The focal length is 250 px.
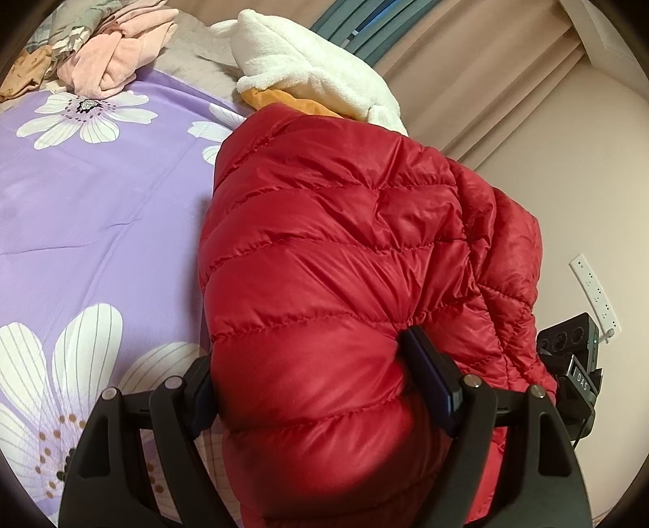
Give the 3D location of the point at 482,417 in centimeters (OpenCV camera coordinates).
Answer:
(4.8, 4.6, 5.5)

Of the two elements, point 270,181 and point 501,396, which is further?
point 270,181

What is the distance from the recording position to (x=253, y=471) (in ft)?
0.218

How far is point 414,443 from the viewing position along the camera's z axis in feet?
0.246

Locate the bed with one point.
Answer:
(100, 211)

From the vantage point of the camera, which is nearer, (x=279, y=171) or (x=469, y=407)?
(x=469, y=407)

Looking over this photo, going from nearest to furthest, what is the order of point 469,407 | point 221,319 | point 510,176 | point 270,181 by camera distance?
point 469,407 < point 221,319 < point 270,181 < point 510,176

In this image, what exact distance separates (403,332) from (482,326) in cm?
4.9

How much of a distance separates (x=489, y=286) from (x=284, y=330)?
111 millimetres

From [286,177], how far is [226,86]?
1.338ft

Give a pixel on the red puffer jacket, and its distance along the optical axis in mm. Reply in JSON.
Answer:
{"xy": [344, 263], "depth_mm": 105}

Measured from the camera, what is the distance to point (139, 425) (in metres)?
0.057

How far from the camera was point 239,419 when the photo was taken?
3.00 inches

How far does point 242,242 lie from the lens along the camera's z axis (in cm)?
10.7

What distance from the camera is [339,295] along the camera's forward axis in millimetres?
101

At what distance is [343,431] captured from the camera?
7.2 centimetres

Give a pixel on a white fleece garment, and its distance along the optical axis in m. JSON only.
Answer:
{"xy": [309, 76], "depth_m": 0.354}

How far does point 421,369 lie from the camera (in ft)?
0.295

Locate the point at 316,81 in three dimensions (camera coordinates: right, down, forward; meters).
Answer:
(-0.015, -0.341, 0.366)

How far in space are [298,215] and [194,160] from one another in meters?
0.262
